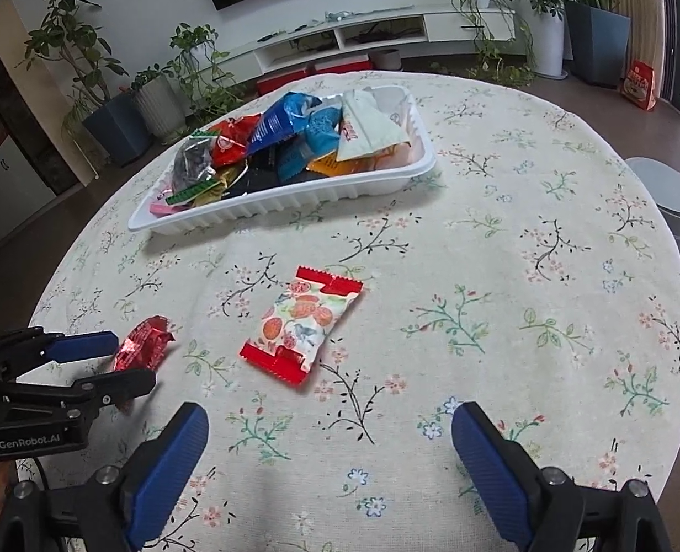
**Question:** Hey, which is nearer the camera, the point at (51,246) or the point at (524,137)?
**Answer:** That's the point at (524,137).

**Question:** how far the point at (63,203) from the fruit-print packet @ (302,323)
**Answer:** About 3.394 metres.

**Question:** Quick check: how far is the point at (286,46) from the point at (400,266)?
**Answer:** Around 2.199 metres.

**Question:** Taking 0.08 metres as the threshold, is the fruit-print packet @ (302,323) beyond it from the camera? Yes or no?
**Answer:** Yes.

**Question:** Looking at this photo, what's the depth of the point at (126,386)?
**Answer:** It's about 0.158 metres away.

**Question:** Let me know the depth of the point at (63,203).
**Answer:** Somewhere near 2.306 metres.

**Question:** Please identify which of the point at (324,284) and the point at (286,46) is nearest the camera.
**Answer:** The point at (324,284).

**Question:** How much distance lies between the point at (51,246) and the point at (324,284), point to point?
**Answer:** Approximately 2.601 metres.

